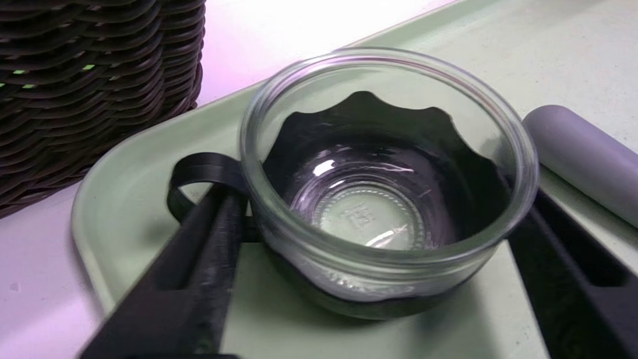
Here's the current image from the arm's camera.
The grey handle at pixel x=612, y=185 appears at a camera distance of 13 cm.
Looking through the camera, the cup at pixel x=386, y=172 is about 13 cm away.
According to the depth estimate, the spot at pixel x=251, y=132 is 10 cm from the camera.
